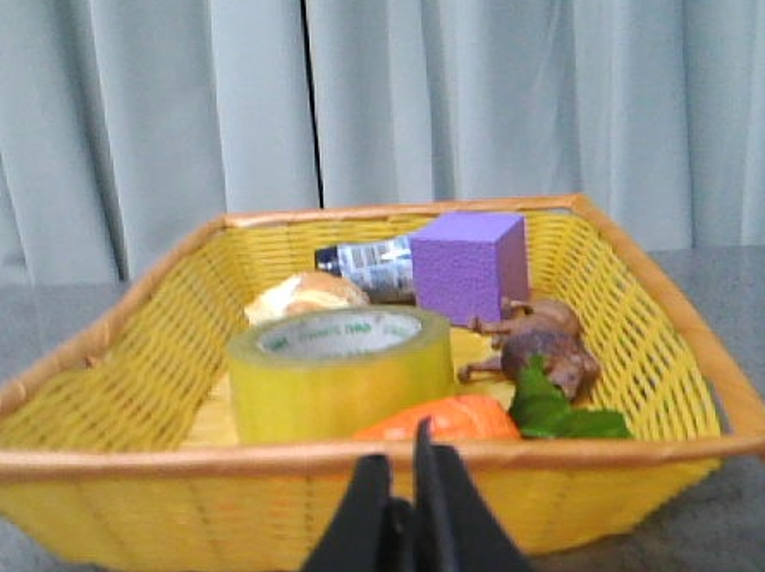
- How far forward must the end effector still travel before its fingertips come level with the purple block @ [468, 265]?
Options: 40.8 centimetres | 73.5 centimetres | 22.7 centimetres | 12.6 centimetres
- 40.8 centimetres
- If I wanted my jaws lined up with the tape @ [339, 368], how far would I slide sideways?
Options: left: 2.8 centimetres | right: 2.8 centimetres
- left: 2.8 centimetres
- Determine how far the end effector tips are from the yellow basket @ [71, 486].
Options: 20.5 centimetres | 31.7 centimetres
- 20.5 centimetres
- Quick one: depth of the tape @ [339, 368]?
Options: 36.7 centimetres | 72.8 centimetres
- 36.7 centimetres
